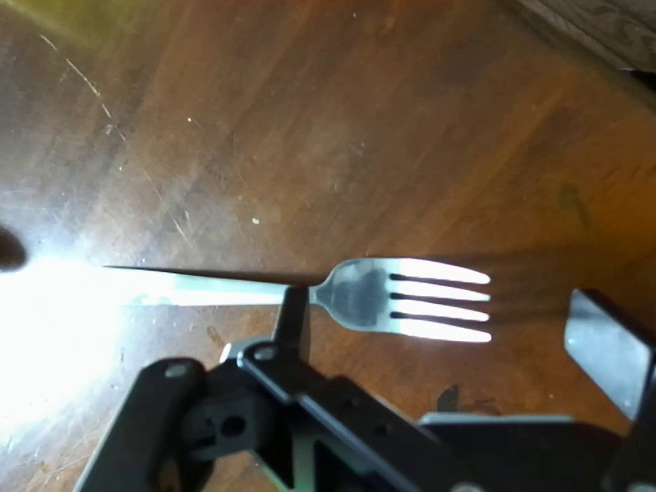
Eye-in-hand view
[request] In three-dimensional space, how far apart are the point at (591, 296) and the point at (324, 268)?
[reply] 3.7 inches
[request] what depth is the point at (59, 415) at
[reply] 10.2 inches
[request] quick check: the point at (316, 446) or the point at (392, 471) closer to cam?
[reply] the point at (392, 471)
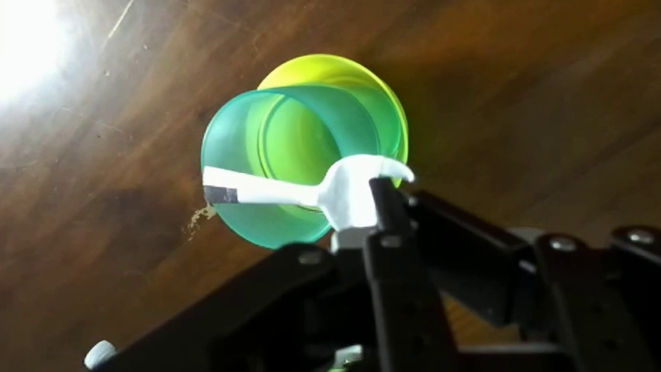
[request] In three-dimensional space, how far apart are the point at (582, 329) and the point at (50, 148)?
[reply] 22.4 inches
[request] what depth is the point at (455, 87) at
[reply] 15.6 inches
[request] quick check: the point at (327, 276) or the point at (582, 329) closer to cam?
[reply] the point at (582, 329)
